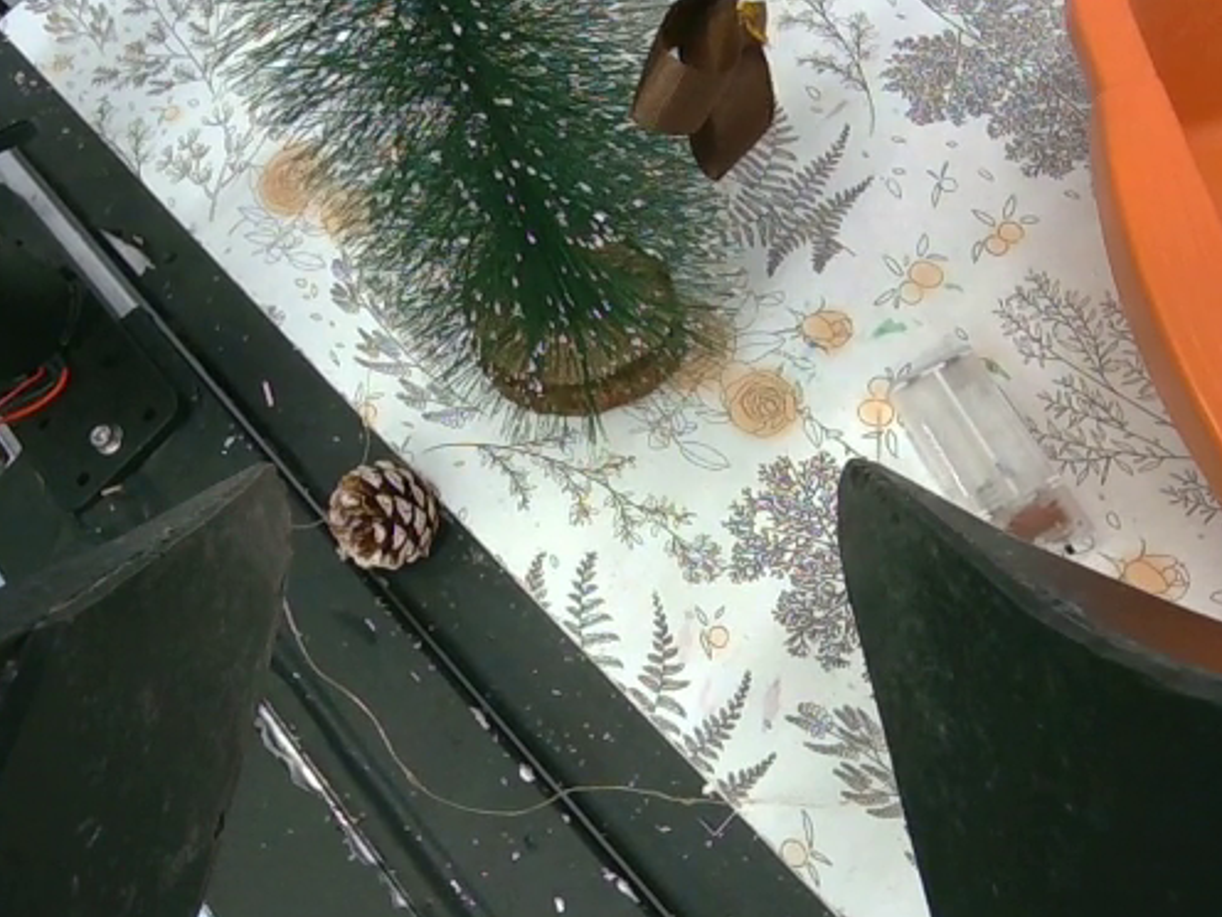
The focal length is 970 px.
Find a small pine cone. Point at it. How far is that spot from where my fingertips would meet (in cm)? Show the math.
Where the fingertips would meet: at (557, 494), depth ≈ 14.9 cm
Small pine cone: at (380, 504), depth ≈ 37.4 cm
Forward = object depth − fingertip depth = 37.4 − 14.9 = 22.5 cm
Right of the fingertips ≈ -7.1 cm
Down from the fingertips ≈ 3.3 cm
Total distance = √(forward² + right² + down²) = √(22.5² + (-7.1)² + 3.3²) = 23.8 cm
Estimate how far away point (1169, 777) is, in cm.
6.7
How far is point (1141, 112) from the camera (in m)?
0.266
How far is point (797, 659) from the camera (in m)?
0.337
